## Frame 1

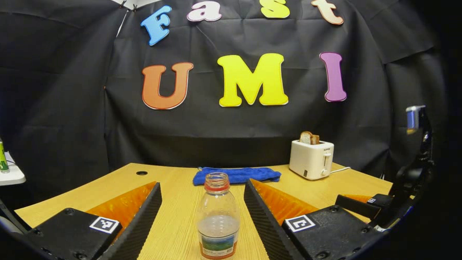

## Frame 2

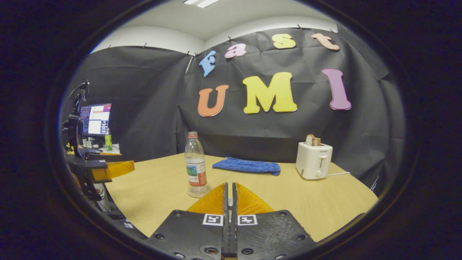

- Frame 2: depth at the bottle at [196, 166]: 32 cm
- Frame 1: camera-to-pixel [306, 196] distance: 46 cm
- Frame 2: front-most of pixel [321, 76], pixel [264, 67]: Pixel [321, 76]
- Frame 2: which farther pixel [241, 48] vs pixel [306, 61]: Pixel [241, 48]
